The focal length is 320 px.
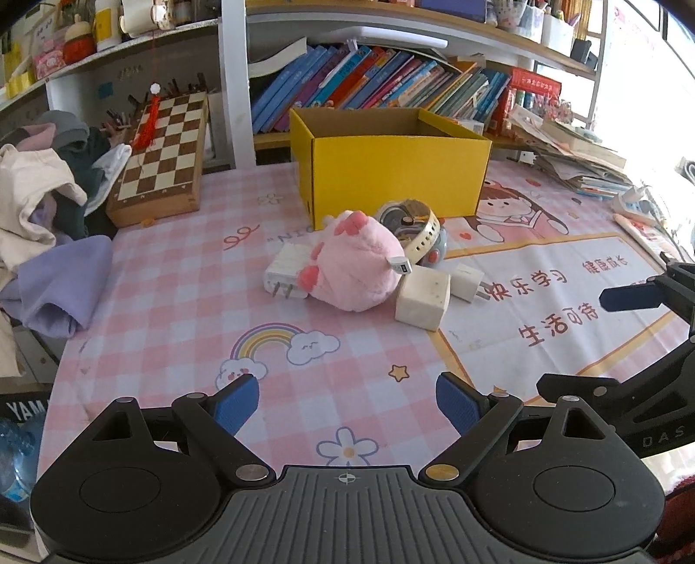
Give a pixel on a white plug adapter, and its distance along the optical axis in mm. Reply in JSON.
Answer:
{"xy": [284, 271], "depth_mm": 292}

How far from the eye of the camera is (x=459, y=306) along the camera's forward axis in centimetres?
30.4

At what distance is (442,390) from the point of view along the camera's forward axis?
0.129 m

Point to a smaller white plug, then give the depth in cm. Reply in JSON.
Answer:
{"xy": [467, 281], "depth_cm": 29.4}

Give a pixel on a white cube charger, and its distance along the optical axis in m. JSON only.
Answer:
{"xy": [423, 300], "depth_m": 0.267}

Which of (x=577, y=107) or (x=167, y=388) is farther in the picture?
(x=577, y=107)

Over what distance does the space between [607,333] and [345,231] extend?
12.23 inches

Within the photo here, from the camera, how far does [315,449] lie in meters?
0.201

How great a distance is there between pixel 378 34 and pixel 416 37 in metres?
0.083

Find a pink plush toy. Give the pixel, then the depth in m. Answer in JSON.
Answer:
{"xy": [353, 269], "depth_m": 0.255}

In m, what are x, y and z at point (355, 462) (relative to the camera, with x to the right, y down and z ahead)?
(0.005, 0.108, 0.195)

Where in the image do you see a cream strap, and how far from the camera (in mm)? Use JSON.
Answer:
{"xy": [422, 237], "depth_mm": 305}

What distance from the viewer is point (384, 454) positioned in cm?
19.9

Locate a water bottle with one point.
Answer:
(15, 459)

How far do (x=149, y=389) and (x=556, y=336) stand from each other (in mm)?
378

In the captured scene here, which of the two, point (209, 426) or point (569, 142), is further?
point (569, 142)

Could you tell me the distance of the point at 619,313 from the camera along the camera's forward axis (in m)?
0.302

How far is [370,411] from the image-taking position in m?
0.223

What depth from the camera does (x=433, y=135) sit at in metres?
0.487

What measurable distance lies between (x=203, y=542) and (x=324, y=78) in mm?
713

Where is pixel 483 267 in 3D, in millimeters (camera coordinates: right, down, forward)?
(156, -37, 352)

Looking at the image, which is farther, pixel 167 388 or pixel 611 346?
pixel 611 346

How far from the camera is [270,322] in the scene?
0.282 meters
